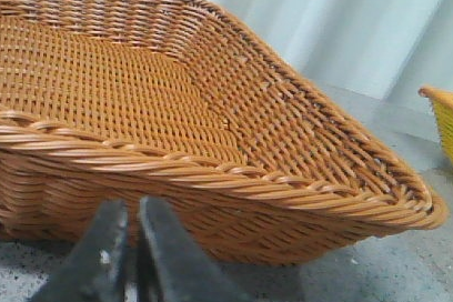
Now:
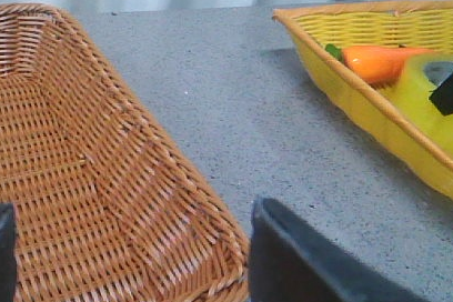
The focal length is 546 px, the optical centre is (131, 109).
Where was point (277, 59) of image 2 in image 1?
[411, 139]
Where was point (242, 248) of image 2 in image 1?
[427, 192]
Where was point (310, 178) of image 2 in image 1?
out of view
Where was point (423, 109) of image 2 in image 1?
out of view
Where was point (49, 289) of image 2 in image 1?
hidden
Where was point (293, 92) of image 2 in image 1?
[431, 166]
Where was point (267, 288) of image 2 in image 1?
on the gripper
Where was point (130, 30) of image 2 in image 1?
hidden
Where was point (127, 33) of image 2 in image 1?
hidden
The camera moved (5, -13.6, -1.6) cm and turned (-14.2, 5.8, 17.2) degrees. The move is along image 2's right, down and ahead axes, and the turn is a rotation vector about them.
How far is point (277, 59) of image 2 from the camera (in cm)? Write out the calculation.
Match in image 1: (411, 139)
Lens distortion: small
Corrected for the turn = (411, 139) rotated by (14.2, -5.8, -17.2) degrees = (330, -70)
Parallax in y = -70 - 59 = -129 px
Pixels from centre = -70 - 109 = -179 px
Depth = (focal length × move down - pixels from centre × move ahead) / parallax = (546 × (-13.6) - (-179) × (-1.6)) / (-129) = (-7425.6 - 286.4) / (-129) = -7712 / (-129) = 59.8 cm
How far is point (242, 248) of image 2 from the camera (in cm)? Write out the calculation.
Match in image 1: (427, 192)
Lens distortion: small
Corrected for the turn = (427, 192) rotated by (14.2, -5.8, -17.2) degrees = (353, -23)
Parallax in y = -23 - 248 = -271 px
Pixels from centre = -23 - 109 = -132 px
Depth = (focal length × move down - pixels from centre × move ahead) / parallax = (546 × (-13.6) - (-132) × (-1.6)) / (-271) = (-7425.6 - 211.2) / (-271) = -7636.8 / (-271) = 28.2 cm
